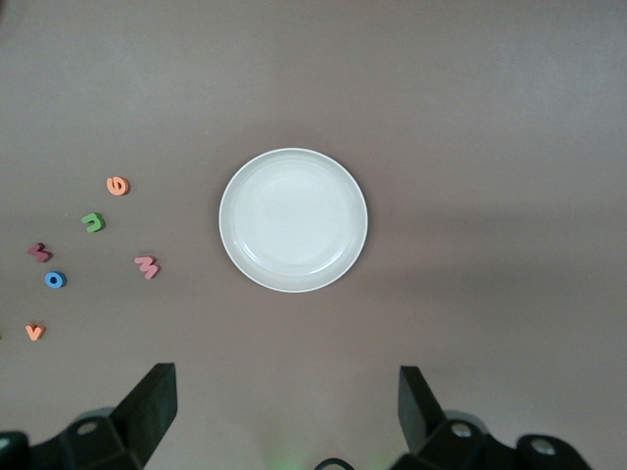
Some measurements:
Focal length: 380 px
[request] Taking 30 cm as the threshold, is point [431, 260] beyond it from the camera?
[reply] yes
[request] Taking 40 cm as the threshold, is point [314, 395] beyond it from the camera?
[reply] yes
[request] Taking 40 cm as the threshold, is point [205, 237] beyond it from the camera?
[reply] yes
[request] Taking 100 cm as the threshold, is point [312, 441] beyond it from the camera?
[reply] no
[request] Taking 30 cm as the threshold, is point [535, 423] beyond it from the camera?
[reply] yes
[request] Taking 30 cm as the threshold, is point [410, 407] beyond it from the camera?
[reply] no
